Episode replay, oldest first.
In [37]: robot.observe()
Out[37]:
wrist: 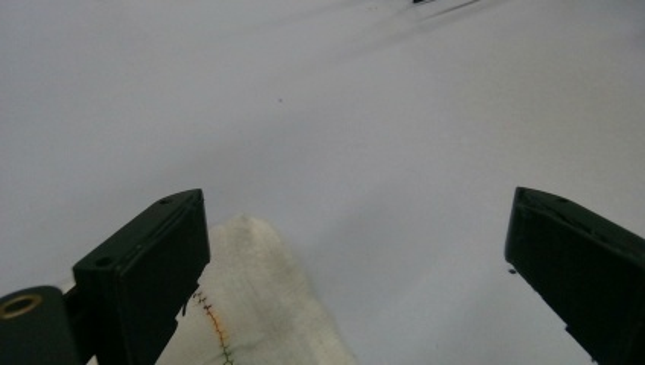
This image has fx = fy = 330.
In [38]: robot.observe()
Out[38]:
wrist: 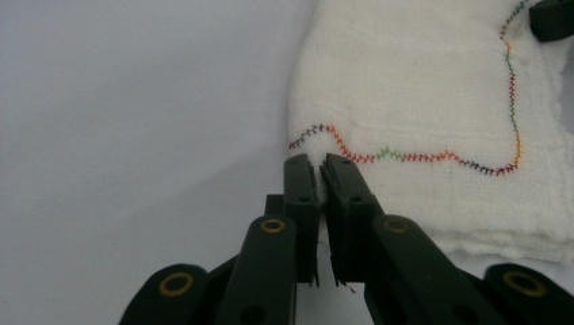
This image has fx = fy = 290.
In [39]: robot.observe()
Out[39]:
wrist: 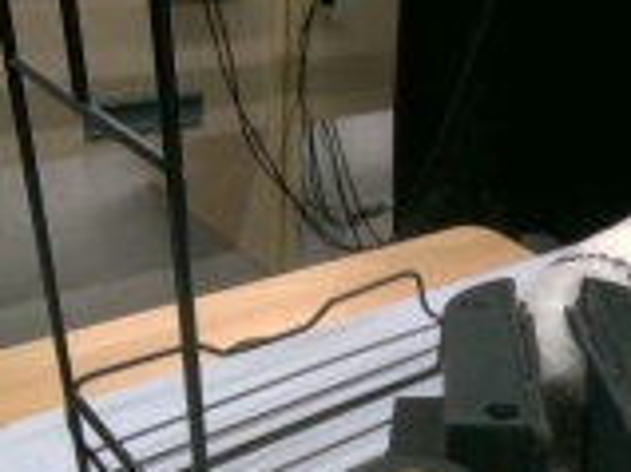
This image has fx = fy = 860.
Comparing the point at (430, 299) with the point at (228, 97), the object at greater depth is the point at (228, 97).
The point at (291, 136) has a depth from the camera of 172.6 cm.
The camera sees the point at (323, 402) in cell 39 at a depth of 44.6 cm.
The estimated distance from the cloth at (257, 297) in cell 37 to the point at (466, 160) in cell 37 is 14.4 cm.
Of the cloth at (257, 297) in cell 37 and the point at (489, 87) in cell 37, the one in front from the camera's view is the cloth at (257, 297) in cell 37.
